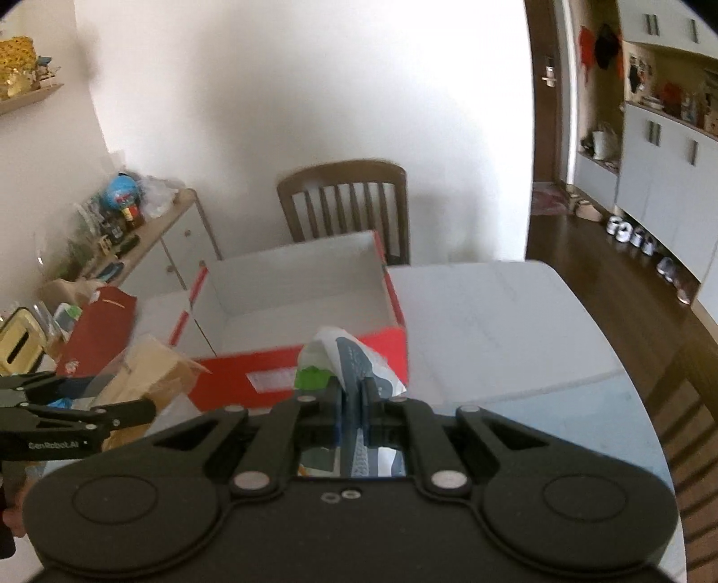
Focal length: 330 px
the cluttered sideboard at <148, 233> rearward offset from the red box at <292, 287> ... 40.4 cm
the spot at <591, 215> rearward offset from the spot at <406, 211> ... 91.7 cm
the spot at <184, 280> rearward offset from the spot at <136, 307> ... 39.4 cm
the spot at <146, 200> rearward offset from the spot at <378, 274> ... 49.3 cm
